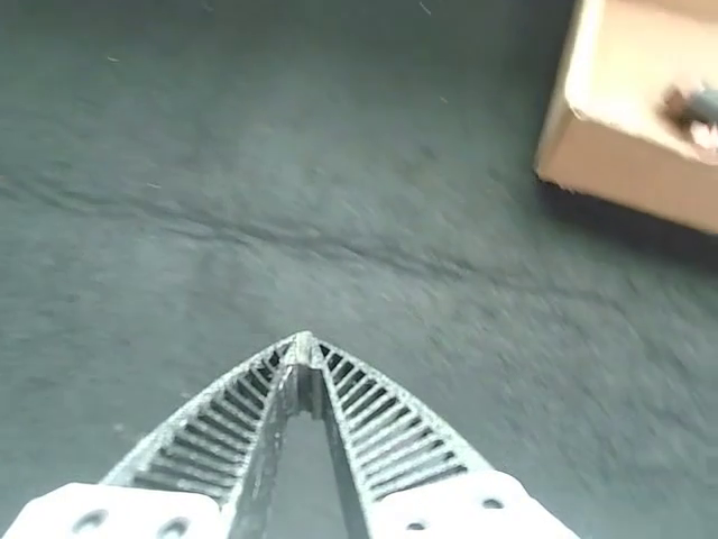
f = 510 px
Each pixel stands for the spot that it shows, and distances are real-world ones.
As the crow flies, point (x=651, y=434) to point (x=159, y=75) is 267 mm.
As the crow flies, point (x=551, y=75) to point (x=88, y=173) is 240 mm.
As the crow flies, point (x=297, y=327) to point (x=655, y=436) is 137 mm.
In the comparison between point (x=551, y=75) and point (x=651, y=434), the closer to the camera is point (x=651, y=434).
The distance from the camera to point (x=88, y=173) is 224 mm.
Point (x=159, y=75) has a depth from the camera of 258 mm.
Between point (x=476, y=222) and point (x=655, y=436), the object deeper in the scene is point (x=476, y=222).
The camera depth at point (x=297, y=327) is 196 mm.
